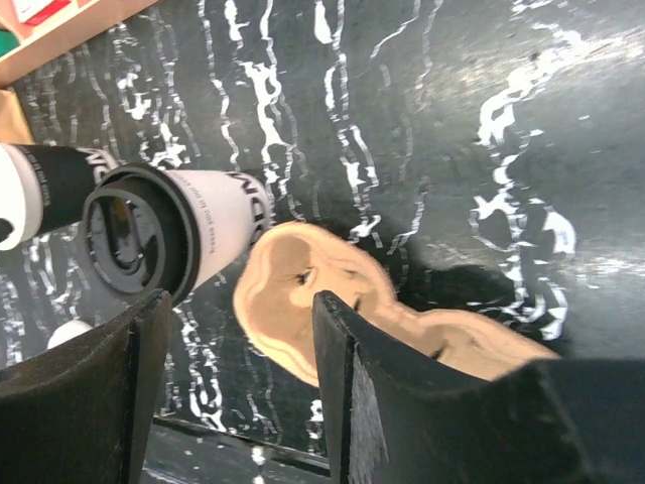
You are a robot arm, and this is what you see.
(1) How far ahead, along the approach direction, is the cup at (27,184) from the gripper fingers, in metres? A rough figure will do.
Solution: 0.17 m forward.
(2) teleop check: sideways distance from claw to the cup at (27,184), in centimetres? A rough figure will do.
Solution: Maybe 17 cm left.
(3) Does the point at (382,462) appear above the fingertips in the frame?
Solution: No.
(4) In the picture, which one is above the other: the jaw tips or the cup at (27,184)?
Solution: The cup at (27,184) appears above the jaw tips in the picture.
